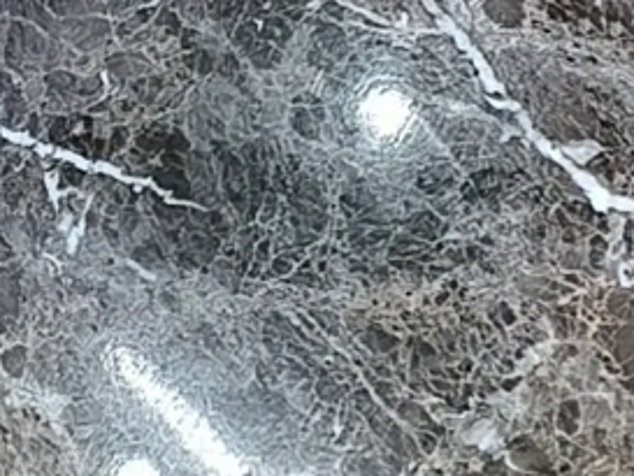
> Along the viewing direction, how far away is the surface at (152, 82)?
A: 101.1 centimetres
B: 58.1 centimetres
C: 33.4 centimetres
C
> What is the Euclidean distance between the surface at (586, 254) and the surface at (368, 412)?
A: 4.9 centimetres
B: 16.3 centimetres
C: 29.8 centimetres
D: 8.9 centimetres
D
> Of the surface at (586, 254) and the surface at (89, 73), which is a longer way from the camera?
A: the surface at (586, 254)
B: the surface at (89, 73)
B
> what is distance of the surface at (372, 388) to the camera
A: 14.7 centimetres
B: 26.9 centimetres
B
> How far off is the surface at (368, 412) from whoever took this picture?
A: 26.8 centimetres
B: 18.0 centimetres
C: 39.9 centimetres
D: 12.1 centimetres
A
